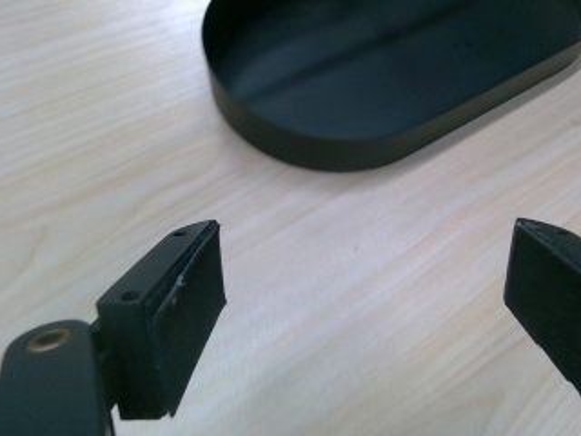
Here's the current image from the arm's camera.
Measured from the camera, the closer of the surface at <324, 246> and the tray near <396, 73> is the surface at <324, 246>.
Between the surface at <324, 246> and the tray near <396, 73>, the distance is 13 centimeters.
Measured from the camera, the surface at <226, 220> is 20 centimeters away.
Of the surface at <358, 60> and the surface at <364, 278>, the shallower in depth is the surface at <364, 278>.
The surface at <59, 186> lies at roughly 21 centimeters from the camera.
